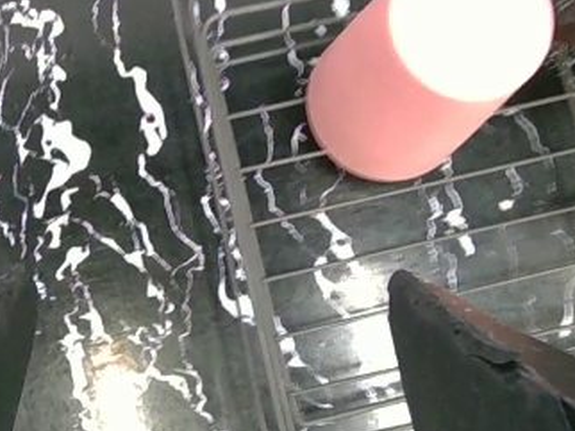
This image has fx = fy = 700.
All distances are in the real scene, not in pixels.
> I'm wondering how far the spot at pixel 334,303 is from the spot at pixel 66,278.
0.151 m.
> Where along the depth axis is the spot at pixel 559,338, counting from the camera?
0.404 m.
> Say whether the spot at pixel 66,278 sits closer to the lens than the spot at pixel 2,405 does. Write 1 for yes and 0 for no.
0
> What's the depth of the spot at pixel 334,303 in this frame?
0.395 m.
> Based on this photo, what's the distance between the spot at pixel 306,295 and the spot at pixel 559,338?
0.143 m.
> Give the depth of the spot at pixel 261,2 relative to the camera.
0.410 m.
